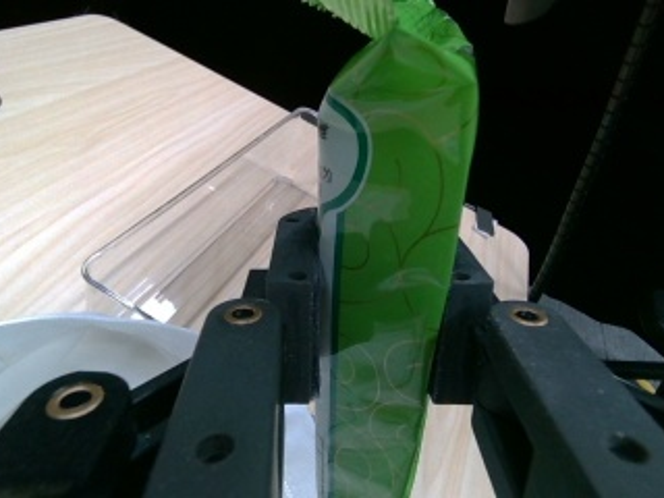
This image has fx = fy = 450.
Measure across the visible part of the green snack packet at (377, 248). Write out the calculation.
Physical size ≈ 2.3 cm
Edge pixels: (320, 249), (455, 247)
Apparent size = √((455 − 320)² + (249 − 247)²) = 135 px
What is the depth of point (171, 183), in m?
0.38
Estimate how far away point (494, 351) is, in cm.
7.4
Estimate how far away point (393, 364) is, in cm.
8.6
